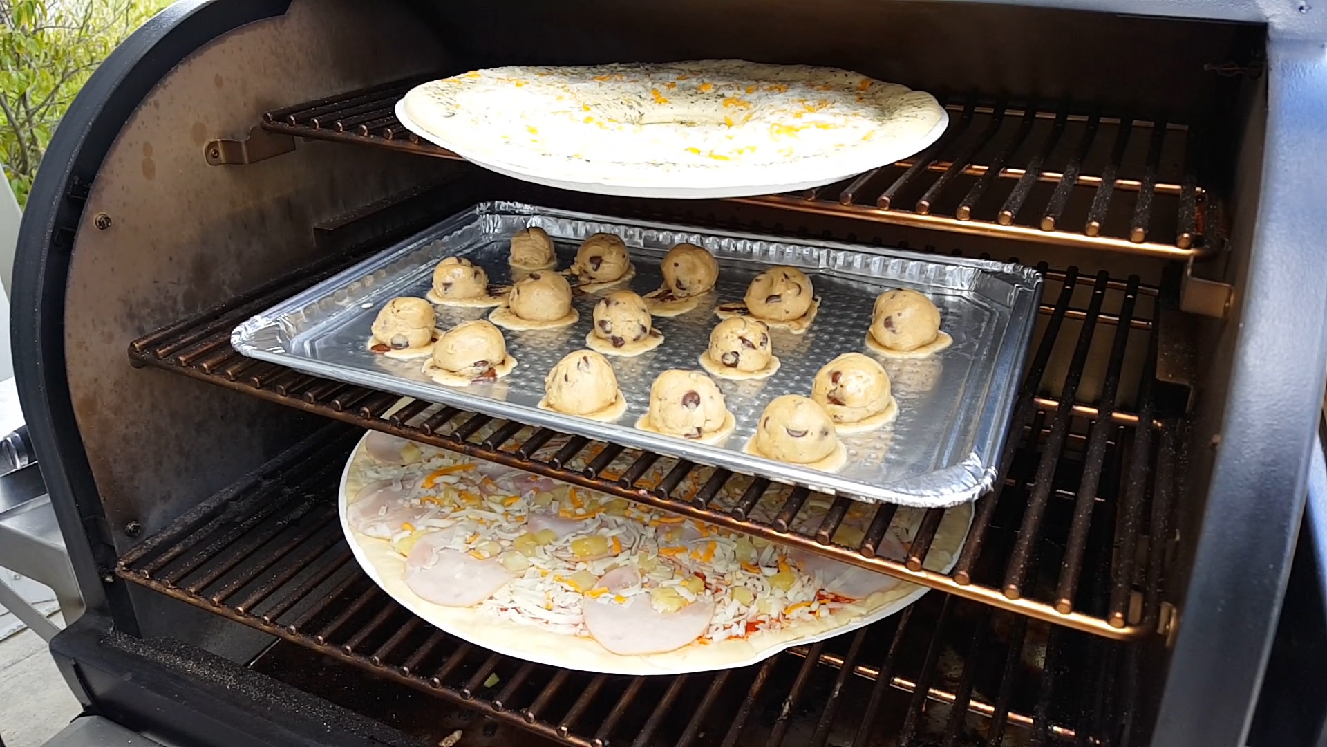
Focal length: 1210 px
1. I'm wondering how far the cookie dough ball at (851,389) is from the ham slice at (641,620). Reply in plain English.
Straight-line distance, the ham slice at (641,620) to the cookie dough ball at (851,389): 163 mm.
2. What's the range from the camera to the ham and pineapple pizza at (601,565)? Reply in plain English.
Along the camera's viewing axis, the ham and pineapple pizza at (601,565) is 679 mm out.
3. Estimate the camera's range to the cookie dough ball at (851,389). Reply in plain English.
Relative to the camera, the cookie dough ball at (851,389) sits at a depth of 626 mm.
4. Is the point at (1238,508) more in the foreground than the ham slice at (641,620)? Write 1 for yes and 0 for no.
1
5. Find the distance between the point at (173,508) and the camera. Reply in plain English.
Relative to the camera, the point at (173,508) sits at a depth of 715 mm.
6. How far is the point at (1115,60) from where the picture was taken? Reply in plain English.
The scene depth at the point at (1115,60) is 639 mm.
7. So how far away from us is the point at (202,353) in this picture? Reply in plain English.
The depth of the point at (202,353) is 667 mm.
